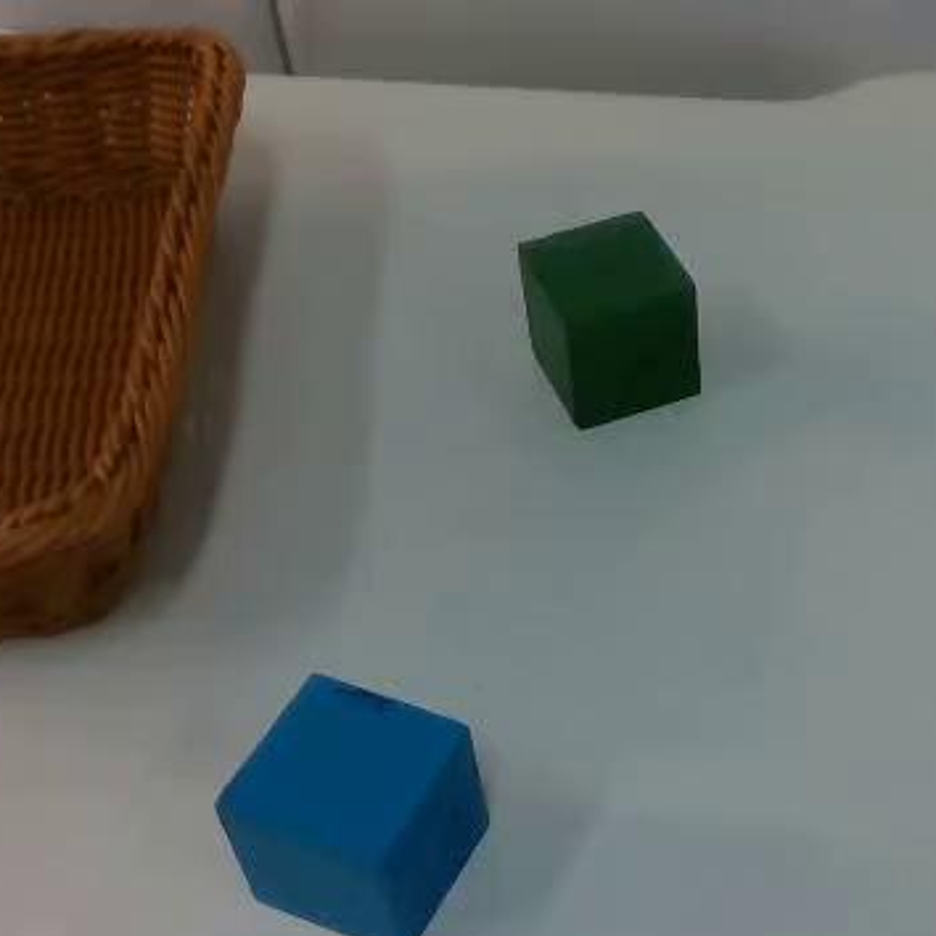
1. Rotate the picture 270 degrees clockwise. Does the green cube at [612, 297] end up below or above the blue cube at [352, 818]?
above
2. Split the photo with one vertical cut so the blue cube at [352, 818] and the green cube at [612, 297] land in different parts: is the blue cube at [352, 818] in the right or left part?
left
